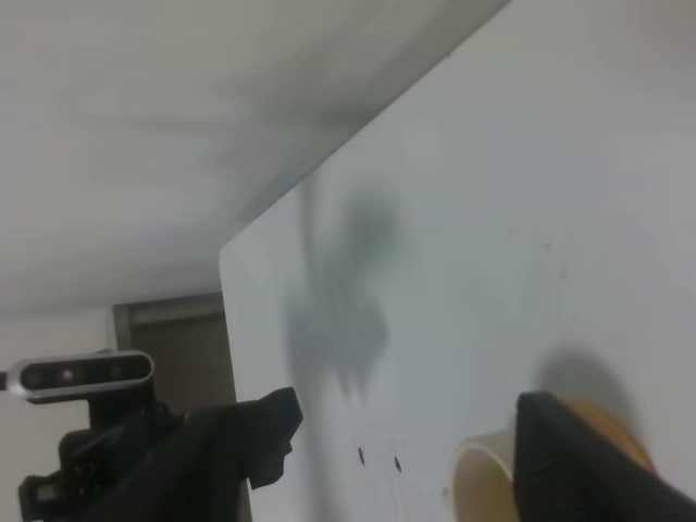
What's the depth of the point at 307,306 in this frame (centimetres)? 58.5 centimetres
I need to know if the point at 497,321 is closer than 63 centimetres to the camera. Answer yes or no. Yes
The point at 671,320 or the point at 432,129, farther from camera? The point at 432,129
